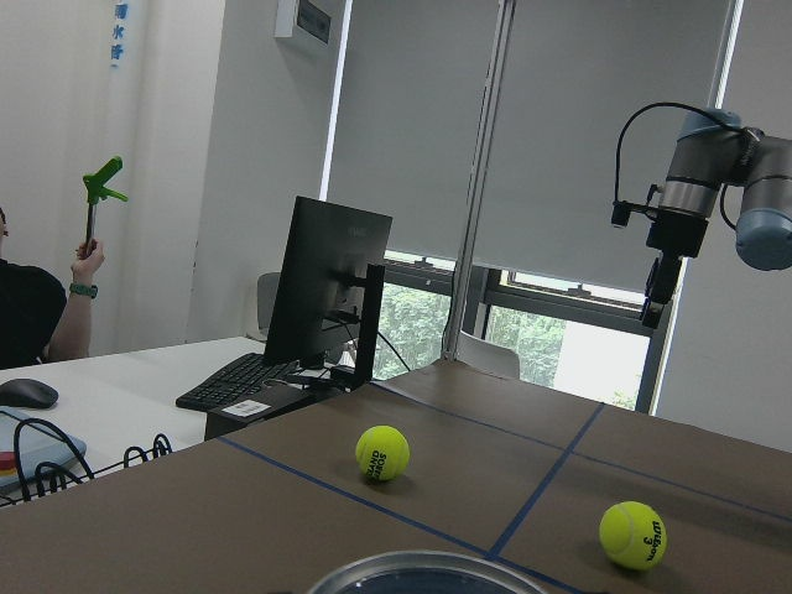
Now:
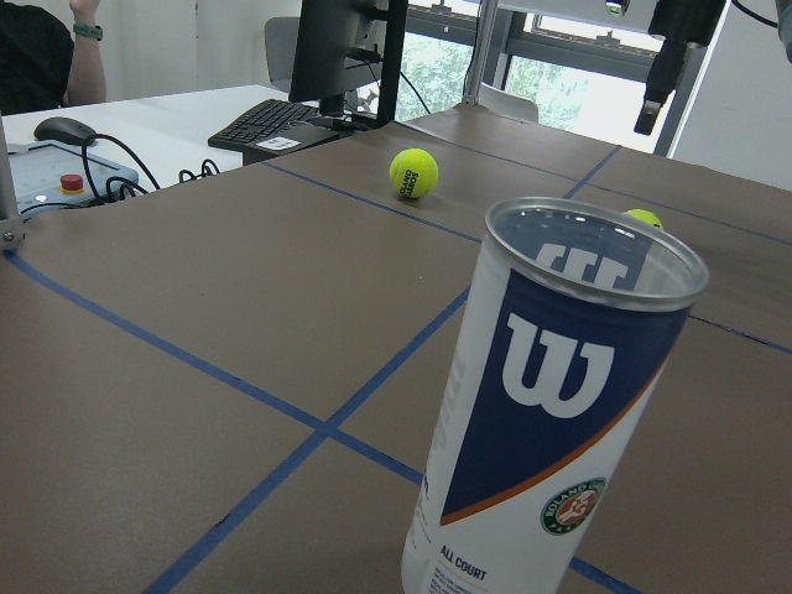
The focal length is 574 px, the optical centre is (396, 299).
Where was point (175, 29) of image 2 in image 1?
[172, 283]
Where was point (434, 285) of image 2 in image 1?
out of view
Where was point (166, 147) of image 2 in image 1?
[128, 412]
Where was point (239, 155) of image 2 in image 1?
[204, 418]
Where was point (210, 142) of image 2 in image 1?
[179, 403]
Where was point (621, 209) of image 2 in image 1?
[614, 487]
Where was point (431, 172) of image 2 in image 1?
[400, 452]
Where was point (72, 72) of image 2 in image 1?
[58, 327]
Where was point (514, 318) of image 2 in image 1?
out of view
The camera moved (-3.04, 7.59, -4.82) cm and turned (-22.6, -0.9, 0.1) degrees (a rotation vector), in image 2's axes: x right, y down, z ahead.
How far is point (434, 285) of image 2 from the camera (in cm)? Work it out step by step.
Same point in image 1: out of view, so can't triangulate
Estimated depth: about 60.6 cm
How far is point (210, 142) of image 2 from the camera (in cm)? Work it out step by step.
Same point in image 1: (179, 403)
Lens distortion: small
With the camera's turn undone = (179, 403) rotated by (22.6, 0.9, -0.1) degrees = (188, 174)
Shift in y = 174 - 142 = 32 px
Pixels from centre = 174 - 299 = -125 px
Depth = (focal length * move down - pixels from centre * move ahead) / shift = (574 * 7.59 - (-125) * (-4.82)) / 32 = (4356.66 - 602.5) / 32 = 3754.16 / 32 = 117.3 cm
